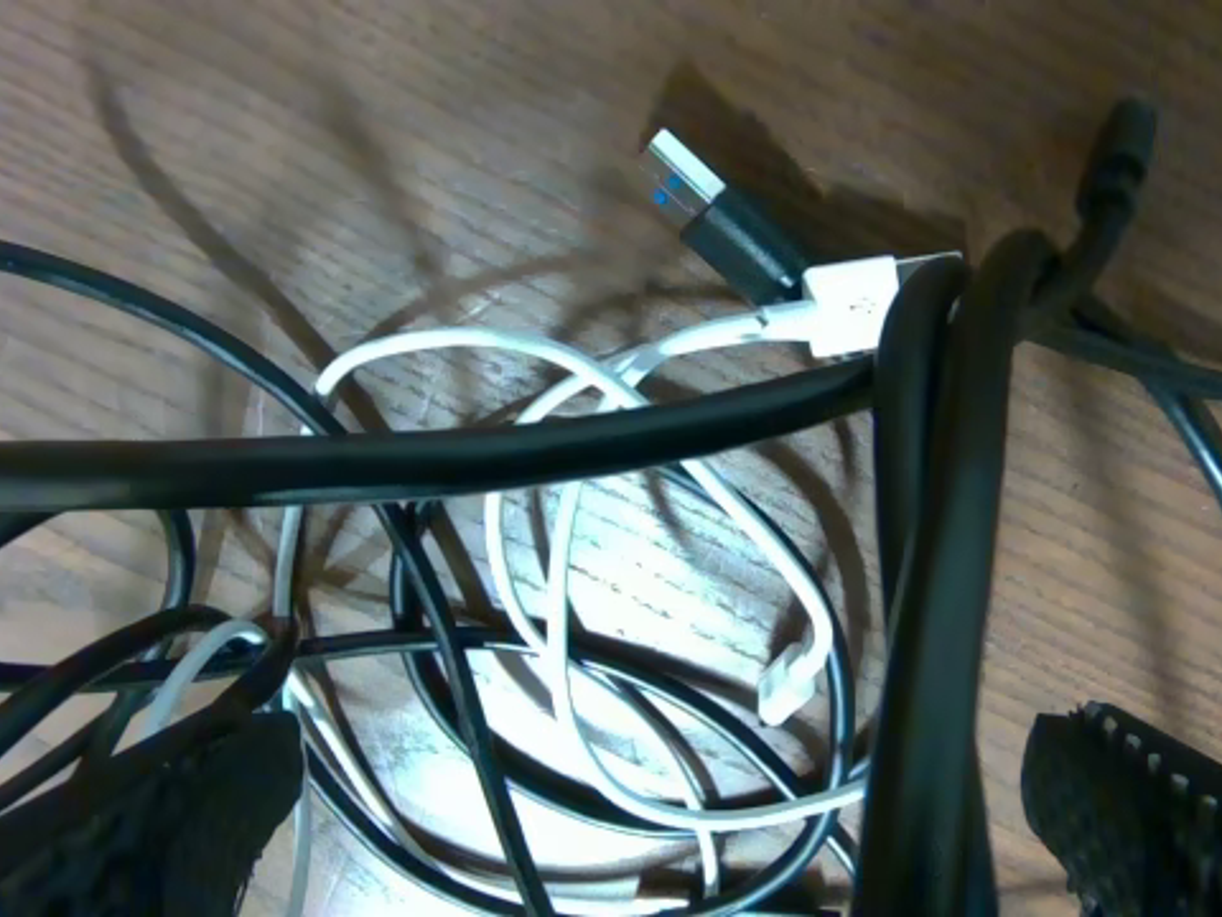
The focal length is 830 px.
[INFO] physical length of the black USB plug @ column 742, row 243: 3 cm
